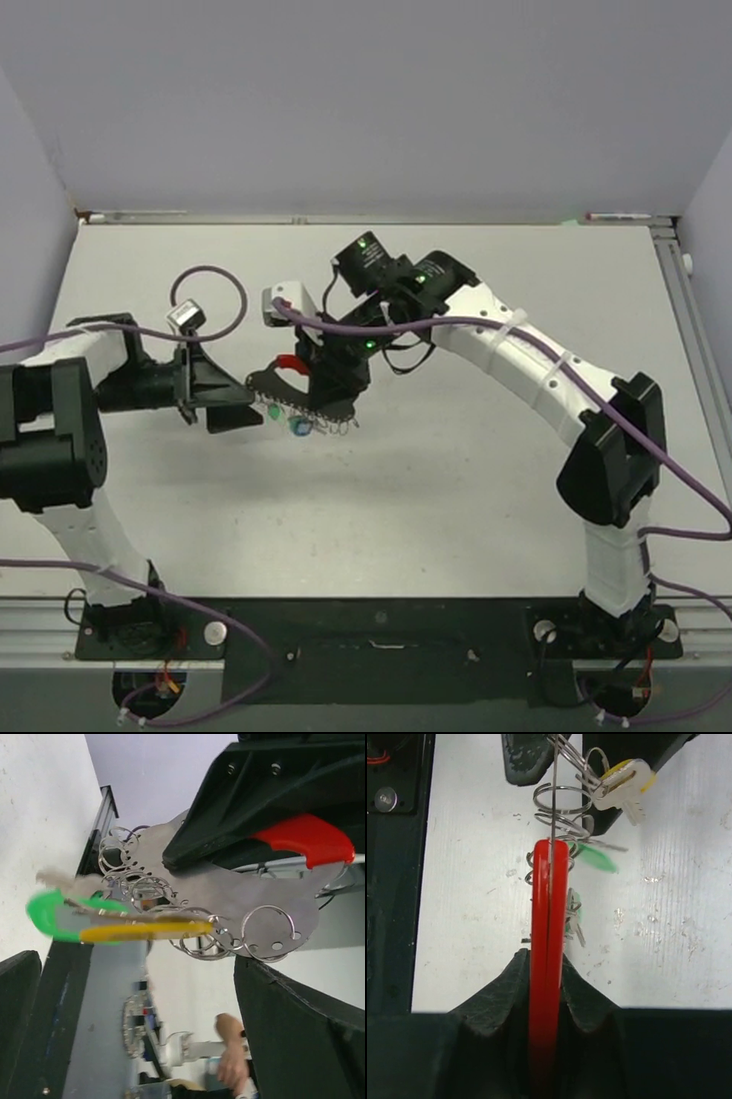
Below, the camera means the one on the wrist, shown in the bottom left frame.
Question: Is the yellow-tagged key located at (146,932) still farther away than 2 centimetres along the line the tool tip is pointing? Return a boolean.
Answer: False

